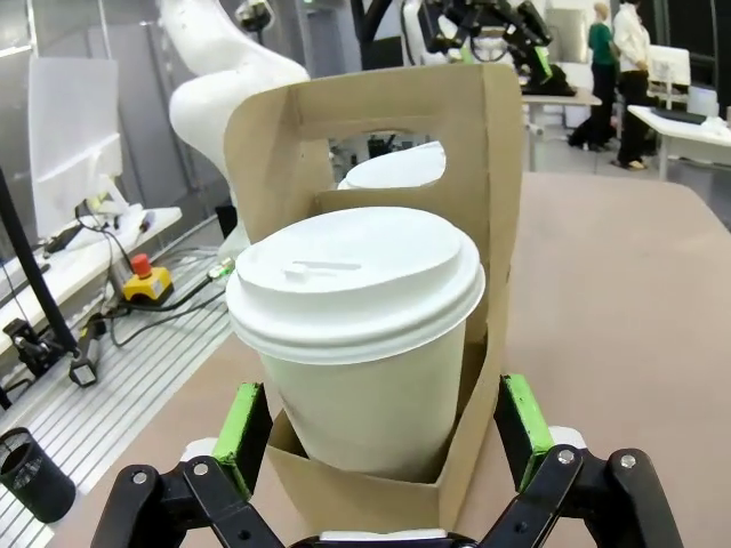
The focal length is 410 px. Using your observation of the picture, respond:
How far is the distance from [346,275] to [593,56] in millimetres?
4759

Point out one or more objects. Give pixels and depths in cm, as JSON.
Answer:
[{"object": "cup", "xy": [360, 344], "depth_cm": 10.9}, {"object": "carrier wall", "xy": [378, 497], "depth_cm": 15.5}]

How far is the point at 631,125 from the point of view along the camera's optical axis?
3.096 metres

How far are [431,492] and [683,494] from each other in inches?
7.30

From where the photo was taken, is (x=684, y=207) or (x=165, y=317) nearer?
(x=684, y=207)

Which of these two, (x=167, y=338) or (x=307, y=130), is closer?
(x=307, y=130)

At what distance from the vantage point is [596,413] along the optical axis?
0.840 ft

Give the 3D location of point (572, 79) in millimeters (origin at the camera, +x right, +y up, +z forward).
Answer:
(2888, 2851, 4821)

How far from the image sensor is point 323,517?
7.33 inches

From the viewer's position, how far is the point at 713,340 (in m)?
0.282

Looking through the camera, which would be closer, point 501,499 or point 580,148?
point 501,499

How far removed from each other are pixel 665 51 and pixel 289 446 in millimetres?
5077

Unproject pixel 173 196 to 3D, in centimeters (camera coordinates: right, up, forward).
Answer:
(-179.1, 81.1, 355.0)

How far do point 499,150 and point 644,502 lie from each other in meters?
0.146

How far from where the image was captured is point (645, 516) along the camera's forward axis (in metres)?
0.064

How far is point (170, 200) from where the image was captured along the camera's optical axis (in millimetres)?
3525

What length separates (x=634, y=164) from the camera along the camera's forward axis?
10.678 ft

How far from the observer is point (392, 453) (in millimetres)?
145
